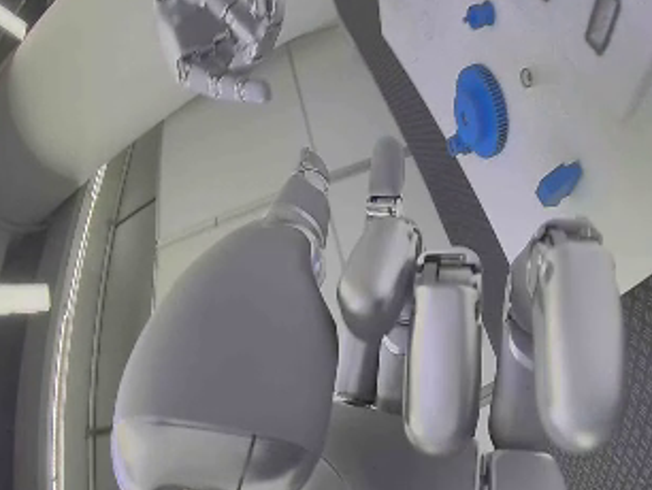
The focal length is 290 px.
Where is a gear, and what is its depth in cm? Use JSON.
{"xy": [482, 111], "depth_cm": 18.9}
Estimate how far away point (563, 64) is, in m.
0.104
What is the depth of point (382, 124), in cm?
118.2
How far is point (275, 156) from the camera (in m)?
1.242
